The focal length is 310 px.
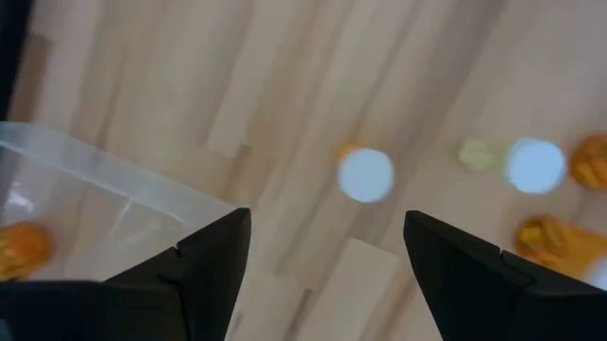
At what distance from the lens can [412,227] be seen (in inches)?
3.97

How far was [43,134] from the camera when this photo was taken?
0.206 m

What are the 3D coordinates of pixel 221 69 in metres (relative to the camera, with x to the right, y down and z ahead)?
(-0.054, -0.067, 0.196)

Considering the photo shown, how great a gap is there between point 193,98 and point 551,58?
233 millimetres

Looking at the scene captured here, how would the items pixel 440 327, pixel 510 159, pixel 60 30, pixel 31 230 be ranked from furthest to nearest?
pixel 31 230 → pixel 60 30 → pixel 510 159 → pixel 440 327

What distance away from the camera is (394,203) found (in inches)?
8.43

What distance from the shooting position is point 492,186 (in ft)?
0.696

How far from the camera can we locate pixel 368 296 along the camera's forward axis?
0.229 meters

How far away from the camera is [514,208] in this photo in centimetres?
21.5

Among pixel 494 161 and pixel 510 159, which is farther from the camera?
pixel 494 161

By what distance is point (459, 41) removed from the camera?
0.634 ft

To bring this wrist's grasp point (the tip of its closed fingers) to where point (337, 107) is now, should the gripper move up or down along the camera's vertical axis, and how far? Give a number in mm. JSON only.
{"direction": "up", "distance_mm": 62}

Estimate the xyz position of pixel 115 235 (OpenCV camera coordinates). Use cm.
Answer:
(-13.9, 4.5, 22.1)

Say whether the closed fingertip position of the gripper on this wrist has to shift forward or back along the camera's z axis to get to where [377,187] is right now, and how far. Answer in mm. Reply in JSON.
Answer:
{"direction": "forward", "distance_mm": 38}

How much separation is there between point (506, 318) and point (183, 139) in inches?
7.72

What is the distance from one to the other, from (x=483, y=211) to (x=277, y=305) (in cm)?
16.4

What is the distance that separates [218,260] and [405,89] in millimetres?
168

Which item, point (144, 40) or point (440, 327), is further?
point (144, 40)

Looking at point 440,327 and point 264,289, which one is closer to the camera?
point 440,327

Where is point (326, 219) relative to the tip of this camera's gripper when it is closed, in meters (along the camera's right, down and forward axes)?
(0.005, 0.013, 0.107)

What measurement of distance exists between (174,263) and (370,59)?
0.173 metres

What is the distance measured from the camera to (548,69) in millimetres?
197

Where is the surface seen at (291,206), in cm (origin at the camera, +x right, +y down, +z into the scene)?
(-1.0, 2.3, 21.5)

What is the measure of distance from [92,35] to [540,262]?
0.329m

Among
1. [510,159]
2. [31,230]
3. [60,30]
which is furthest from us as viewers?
[31,230]

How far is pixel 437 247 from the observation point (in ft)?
0.279

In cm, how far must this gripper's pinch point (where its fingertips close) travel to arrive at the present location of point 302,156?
10.3
